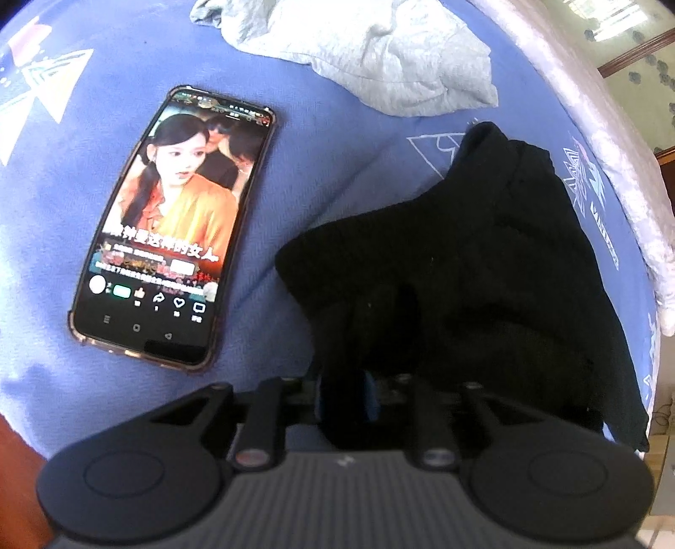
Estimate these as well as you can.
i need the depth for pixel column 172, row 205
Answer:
13.7 centimetres.
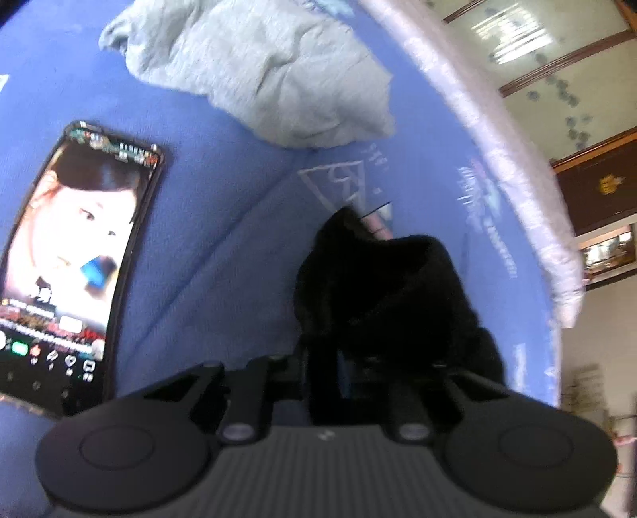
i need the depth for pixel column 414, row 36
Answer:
53.3 centimetres.
